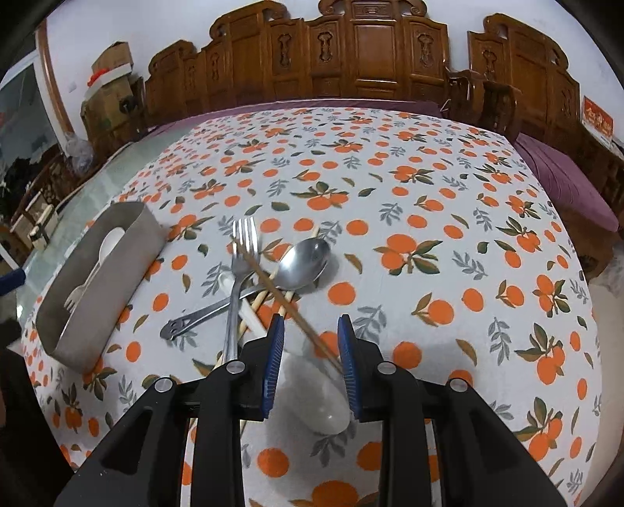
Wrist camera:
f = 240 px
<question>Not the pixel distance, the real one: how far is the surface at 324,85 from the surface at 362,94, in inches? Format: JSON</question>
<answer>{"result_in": 7.8}</answer>
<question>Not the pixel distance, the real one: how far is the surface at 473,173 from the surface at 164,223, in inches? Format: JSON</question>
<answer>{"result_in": 17.4}</answer>
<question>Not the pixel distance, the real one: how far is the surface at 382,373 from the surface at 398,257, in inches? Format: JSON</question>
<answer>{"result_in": 5.5}</answer>
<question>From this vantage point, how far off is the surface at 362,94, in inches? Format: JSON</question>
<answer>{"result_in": 36.3}</answer>
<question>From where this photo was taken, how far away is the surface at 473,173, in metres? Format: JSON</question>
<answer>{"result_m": 0.272}</answer>
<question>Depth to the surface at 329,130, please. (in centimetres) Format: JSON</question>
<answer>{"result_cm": 39.7}</answer>
